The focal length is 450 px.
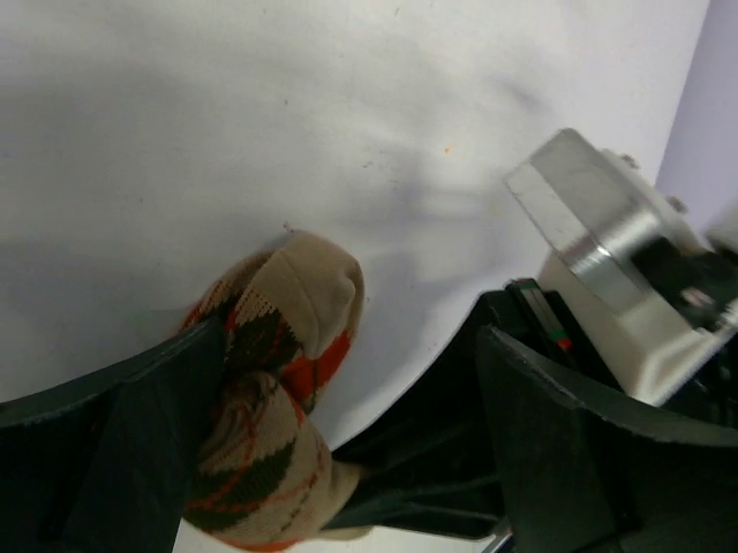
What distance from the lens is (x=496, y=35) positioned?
0.24 m

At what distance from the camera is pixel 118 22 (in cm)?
11.8

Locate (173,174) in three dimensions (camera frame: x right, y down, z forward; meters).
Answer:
(-0.060, -0.033, 0.140)

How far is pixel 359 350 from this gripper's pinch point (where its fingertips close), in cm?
8.6

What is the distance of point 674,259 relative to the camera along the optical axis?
0.10 meters

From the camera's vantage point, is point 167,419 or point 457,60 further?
point 457,60

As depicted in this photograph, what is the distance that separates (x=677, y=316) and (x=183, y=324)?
0.486 ft

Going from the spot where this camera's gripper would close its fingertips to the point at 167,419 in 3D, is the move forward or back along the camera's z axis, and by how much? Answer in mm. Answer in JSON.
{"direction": "back", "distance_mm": 42}

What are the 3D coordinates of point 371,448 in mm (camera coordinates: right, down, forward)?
(2, 68, 181)

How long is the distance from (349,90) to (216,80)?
5.9 centimetres

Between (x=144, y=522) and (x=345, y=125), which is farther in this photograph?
(x=345, y=125)

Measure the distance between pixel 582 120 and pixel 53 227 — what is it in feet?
1.22

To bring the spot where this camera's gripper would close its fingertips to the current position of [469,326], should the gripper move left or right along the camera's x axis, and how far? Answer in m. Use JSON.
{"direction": "right", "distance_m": 0.043}

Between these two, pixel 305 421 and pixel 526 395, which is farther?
pixel 305 421

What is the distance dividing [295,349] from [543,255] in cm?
28.1

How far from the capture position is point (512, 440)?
11.1 cm

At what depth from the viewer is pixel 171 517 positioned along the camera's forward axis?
0.361ft

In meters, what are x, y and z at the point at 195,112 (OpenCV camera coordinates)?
(-0.053, -0.052, 0.140)

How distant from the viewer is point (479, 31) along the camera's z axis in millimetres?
231

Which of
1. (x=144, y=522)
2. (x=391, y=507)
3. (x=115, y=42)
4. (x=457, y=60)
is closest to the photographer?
(x=144, y=522)

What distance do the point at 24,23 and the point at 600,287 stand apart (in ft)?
0.49

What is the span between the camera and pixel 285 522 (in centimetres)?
15.1

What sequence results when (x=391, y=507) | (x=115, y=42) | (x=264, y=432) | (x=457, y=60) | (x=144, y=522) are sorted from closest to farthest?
(x=144, y=522) < (x=115, y=42) < (x=264, y=432) < (x=391, y=507) < (x=457, y=60)

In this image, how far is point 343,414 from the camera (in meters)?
0.24

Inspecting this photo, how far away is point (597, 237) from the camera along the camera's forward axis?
0.10 m

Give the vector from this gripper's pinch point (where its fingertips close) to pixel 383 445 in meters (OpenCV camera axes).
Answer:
(0.012, 0.048, 0.030)

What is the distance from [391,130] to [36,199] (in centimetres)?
14.0
